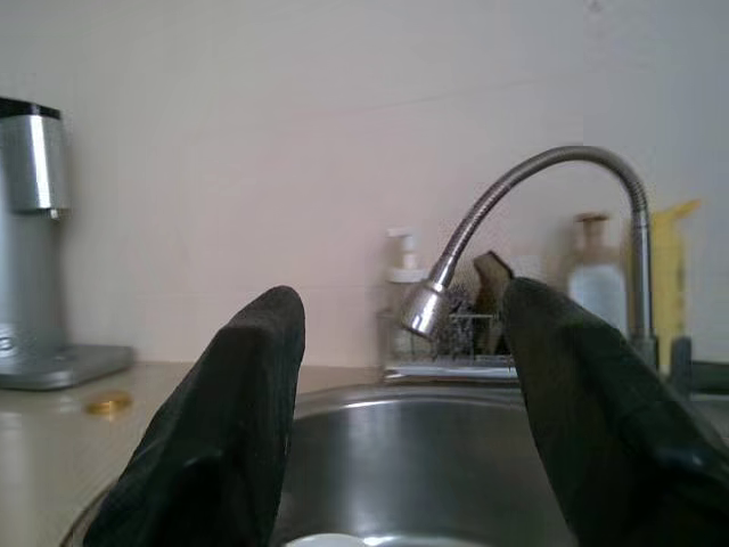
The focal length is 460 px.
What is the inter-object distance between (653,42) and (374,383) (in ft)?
1.637

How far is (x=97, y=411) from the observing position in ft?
1.704

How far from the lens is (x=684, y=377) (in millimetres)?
388

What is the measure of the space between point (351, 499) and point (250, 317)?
1.484 ft

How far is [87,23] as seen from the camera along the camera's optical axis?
2.671 feet

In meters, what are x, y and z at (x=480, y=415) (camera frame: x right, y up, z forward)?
(0.121, -0.152, 0.473)

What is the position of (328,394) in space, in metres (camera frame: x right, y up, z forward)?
(-0.039, -0.145, 0.525)

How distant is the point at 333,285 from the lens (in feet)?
2.082

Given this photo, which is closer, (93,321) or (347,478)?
(347,478)

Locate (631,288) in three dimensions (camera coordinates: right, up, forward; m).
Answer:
(0.259, -0.020, 0.441)

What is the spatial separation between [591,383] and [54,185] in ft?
2.622

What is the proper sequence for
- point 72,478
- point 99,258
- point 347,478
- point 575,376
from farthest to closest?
point 99,258 → point 347,478 → point 72,478 → point 575,376

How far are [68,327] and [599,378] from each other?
0.894 meters

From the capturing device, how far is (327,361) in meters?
0.647

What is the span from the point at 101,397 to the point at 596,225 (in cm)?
59.8

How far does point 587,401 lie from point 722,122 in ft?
1.881

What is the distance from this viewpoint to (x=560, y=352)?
0.238 feet

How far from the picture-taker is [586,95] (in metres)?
0.527

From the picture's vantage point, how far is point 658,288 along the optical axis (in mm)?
469

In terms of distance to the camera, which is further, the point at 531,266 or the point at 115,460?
the point at 531,266

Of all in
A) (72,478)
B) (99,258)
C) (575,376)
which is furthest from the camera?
(99,258)

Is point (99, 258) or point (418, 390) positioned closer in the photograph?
point (418, 390)

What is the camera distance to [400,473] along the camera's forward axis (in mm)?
478
